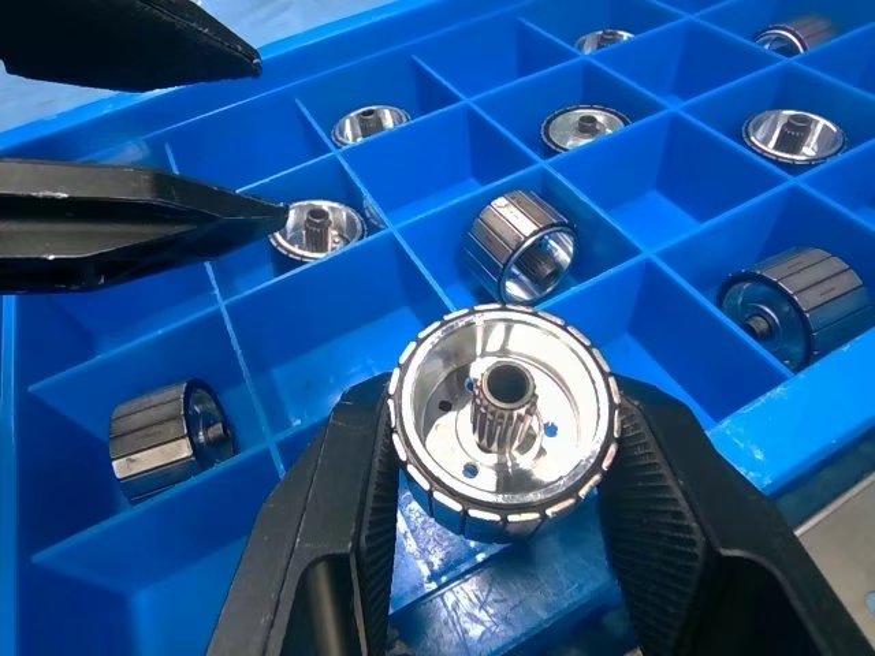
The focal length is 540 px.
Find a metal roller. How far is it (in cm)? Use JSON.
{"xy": [502, 417], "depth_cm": 7.8}
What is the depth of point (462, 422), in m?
0.085
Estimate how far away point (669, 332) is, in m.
0.153
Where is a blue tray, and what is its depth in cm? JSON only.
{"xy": [766, 425], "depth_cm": 9.7}
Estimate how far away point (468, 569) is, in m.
0.096
